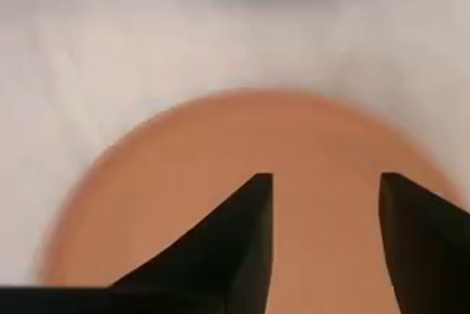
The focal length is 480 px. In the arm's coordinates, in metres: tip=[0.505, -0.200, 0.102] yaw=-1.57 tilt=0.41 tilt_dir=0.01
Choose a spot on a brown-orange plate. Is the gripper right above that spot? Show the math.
Brown-orange plate: at (246, 157)
Spot straight below the gripper: (306, 167)
Gap right in the picture ≈ -0.026 m
Gap up in the picture ≈ 0.004 m
Picture right, in the arm's axes = (cos(yaw), sin(yaw)) = (cos(-1.57), sin(-1.57)) = (0.001, -1.000)
Picture up, in the arm's axes = (-sin(yaw), cos(yaw)) = (1.000, 0.001)
Move = gap right × picture right + gap up × picture up = -0.026 × (0.001, -1.000) + 0.004 × (1.000, 0.001) = (0.004, 0.026) m
Target = tip + move = (0.505, -0.200) + (0.004, 0.026) = (0.509, -0.174) m
Length of the move = √(0.004² + 0.026²) = 0.026 m
Lined up (within 0.02 m)? 0.026 ≥ 0.02, so no
